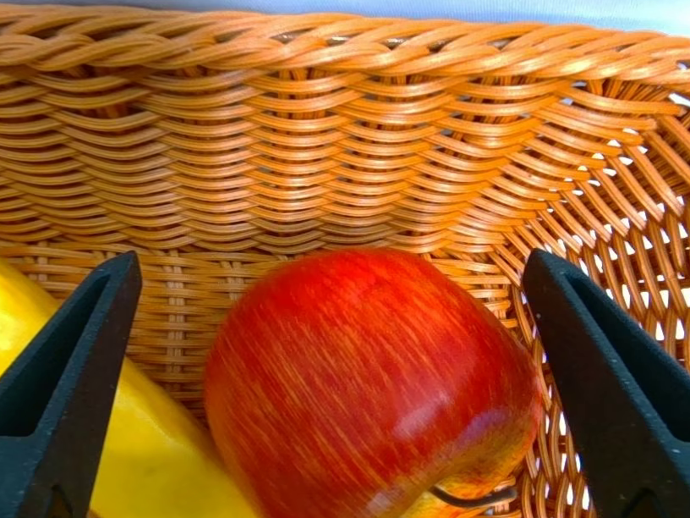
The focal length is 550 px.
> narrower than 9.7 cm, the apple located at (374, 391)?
Yes.
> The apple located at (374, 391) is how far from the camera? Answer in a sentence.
It's 11.6 cm away.
